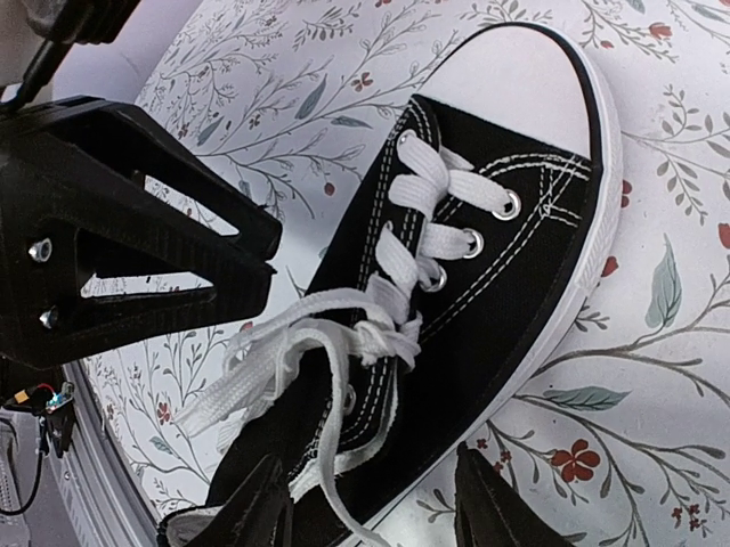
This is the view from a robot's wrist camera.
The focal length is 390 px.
What depth does the camera see point x=540, y=185 at?
[A] 10.4 cm [B] 2.7 cm [C] 1.4 cm [D] 5.3 cm
A
Point x=356, y=285 or point x=362, y=435: which one is farther away from the camera?
[A] point x=356, y=285 [B] point x=362, y=435
A
Which of these is closer to the viewer: point x=221, y=263 or point x=338, y=122?
[A] point x=338, y=122 [B] point x=221, y=263
B
